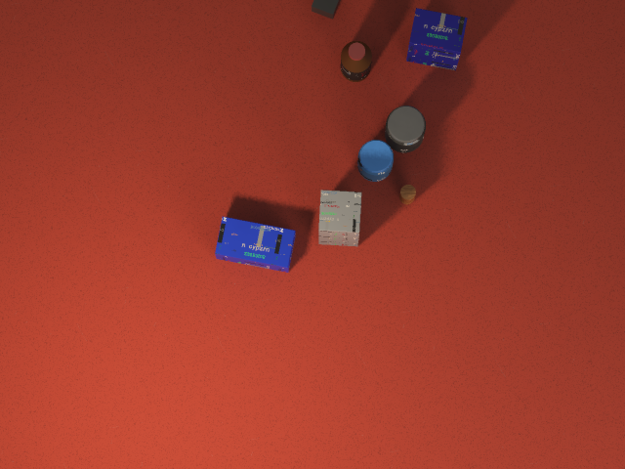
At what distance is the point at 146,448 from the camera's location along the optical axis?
183.44 inches

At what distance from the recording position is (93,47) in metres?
4.75

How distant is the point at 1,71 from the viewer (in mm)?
4749

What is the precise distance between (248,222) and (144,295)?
0.789 feet

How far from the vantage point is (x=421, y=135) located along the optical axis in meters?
4.64

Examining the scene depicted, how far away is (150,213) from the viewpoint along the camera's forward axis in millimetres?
4715

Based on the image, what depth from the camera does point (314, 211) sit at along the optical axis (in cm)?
471.4

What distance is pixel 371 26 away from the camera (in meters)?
4.76

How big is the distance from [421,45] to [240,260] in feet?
1.65

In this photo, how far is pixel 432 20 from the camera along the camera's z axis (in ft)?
15.06

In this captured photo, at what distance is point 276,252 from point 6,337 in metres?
0.52

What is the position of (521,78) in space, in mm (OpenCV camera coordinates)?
(383, -285, 4745)

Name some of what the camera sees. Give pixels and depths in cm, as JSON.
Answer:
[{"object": "box", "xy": [339, 218], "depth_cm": 451.4}, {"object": "jar", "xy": [375, 160], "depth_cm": 462.2}]

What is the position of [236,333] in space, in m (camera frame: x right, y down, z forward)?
(-0.137, 0.179, 4.686)

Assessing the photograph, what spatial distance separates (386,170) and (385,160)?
0.92 inches
